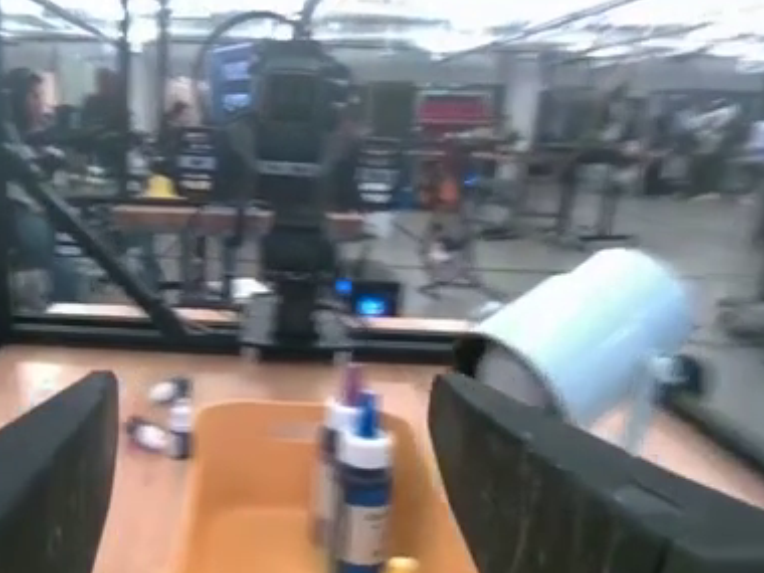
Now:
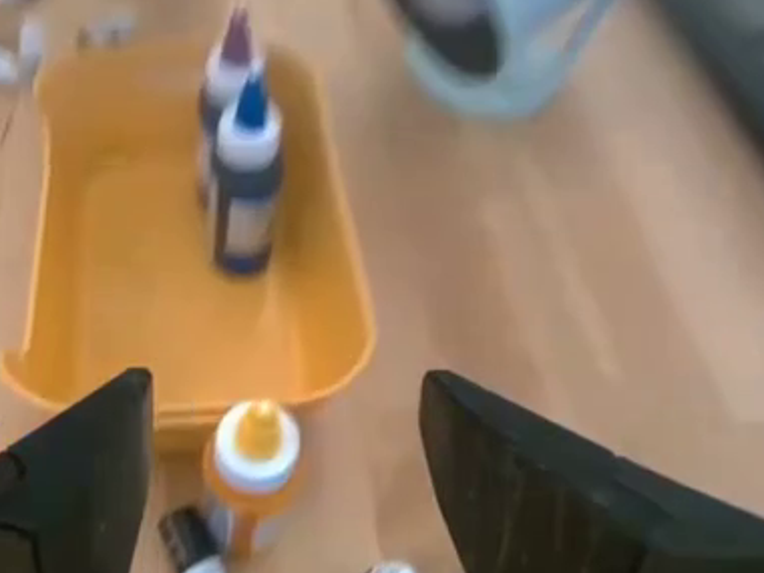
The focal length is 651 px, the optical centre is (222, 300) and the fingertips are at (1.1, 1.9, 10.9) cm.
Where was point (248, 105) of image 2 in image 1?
[363, 424]
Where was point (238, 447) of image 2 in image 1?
out of view
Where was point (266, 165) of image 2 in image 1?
[380, 467]
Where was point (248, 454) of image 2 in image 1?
out of view
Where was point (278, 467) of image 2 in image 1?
out of view
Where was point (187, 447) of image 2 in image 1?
out of view
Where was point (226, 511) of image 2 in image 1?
out of view
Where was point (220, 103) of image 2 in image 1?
[340, 424]
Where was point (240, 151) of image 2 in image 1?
[360, 453]
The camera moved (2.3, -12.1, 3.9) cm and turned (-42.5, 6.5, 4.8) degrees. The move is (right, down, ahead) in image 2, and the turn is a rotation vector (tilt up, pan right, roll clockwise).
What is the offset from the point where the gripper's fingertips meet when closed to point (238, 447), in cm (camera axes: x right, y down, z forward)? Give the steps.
Match in image 1: out of view, so can't triangulate
Depth ~ 20.5 cm
Right of the camera = (x - centre x) * depth / focal length = (238 - 222) * 20.5 / 651 = 0.5 cm
Down from the camera = (y - centre y) * depth / focal length = (447 - 300) * 20.5 / 651 = 4.6 cm
Offset = (right, down, depth) - fingertips = (0.5, 4.6, 20.5) - (1.1, 1.9, 10.9) = (-0.6, 2.7, 9.6) cm
Would closing now pinch that exact spot? no
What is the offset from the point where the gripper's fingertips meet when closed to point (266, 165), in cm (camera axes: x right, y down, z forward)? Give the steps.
Match in image 1: (380, 467)
Lens distortion: small
Without the rotation = (380, 467) rotated by (42.5, -6.5, -4.8) degrees = (305, -59)
Parallax in y = -59 - 165 = -224 px
Pixels from centre = -59 - 300 = -359 px
Depth = (focal length * move down - pixels from centre * move ahead) / parallax = (651 * (-12.1) - (-359) * 3.9) / (-224) = (-7877.1 - (-1400.1)) / (-224) = -6477 / (-224) = 28.9 cm
Right of the camera = (x - centre x) * depth / focal length = (266 - 222) * 28.9 / 651 = 2.0 cm
Down from the camera = (y - centre y) * depth / focal length = (165 - 300) * 28.9 / 651 = -6.0 cm
Offset = (right, down, depth) - fingertips = (2.0, -6.0, 28.9) - (1.1, 1.9, 10.9) = (0.9, -7.9, 18.0) cm
Would closing now pinch that exact spot? no
